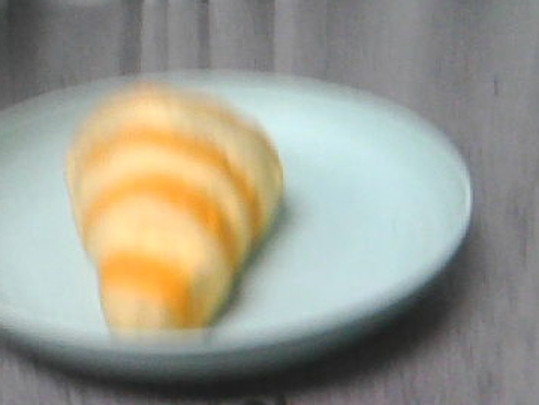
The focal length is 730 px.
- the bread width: 8 cm
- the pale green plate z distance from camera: 29 cm
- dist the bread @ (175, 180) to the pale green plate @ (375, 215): 9 cm
